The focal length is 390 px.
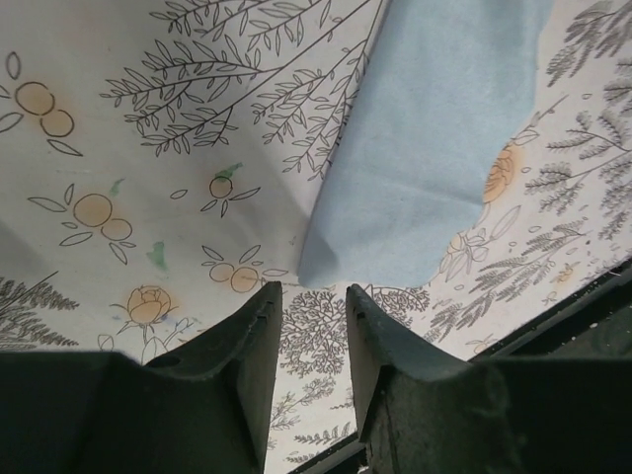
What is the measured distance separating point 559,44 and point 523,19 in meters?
0.021

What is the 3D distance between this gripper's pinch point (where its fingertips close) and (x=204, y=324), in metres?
0.052

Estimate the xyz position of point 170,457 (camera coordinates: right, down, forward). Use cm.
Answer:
(-1.9, 2.9, 5.0)

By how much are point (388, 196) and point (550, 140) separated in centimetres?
7.9

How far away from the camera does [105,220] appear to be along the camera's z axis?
5.20 inches

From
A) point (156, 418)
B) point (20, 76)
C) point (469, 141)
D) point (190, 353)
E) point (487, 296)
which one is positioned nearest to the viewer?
point (156, 418)

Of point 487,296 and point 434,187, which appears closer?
point 434,187

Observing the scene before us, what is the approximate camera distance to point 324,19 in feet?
0.396

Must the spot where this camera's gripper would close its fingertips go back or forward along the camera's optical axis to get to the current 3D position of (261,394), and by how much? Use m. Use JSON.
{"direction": "back", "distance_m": 0.046}

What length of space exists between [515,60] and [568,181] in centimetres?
7.2

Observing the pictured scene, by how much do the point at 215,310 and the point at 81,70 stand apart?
3.89 inches

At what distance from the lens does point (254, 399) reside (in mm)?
92

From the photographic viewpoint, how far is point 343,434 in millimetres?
237

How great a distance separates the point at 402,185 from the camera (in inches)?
6.27

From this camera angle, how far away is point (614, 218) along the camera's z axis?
20.9 centimetres

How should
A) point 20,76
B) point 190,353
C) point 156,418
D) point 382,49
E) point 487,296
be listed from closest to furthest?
1. point 156,418
2. point 190,353
3. point 20,76
4. point 382,49
5. point 487,296

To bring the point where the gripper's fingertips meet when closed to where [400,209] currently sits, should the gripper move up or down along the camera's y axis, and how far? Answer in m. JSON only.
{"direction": "up", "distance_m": 0.032}

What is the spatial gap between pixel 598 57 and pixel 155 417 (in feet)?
0.651

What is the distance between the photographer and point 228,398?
0.067 metres

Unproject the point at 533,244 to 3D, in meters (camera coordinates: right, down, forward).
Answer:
(0.113, 0.002, 0.200)

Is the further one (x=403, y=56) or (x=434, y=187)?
(x=434, y=187)

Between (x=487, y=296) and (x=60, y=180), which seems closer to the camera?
(x=60, y=180)

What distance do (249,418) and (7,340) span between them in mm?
117

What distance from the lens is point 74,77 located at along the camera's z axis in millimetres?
110

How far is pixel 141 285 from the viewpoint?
14.8 centimetres

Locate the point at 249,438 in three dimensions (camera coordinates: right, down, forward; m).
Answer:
(-0.015, 0.045, 0.087)

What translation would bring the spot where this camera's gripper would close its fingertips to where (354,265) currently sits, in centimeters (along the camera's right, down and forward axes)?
(1.8, -0.8, 2.4)
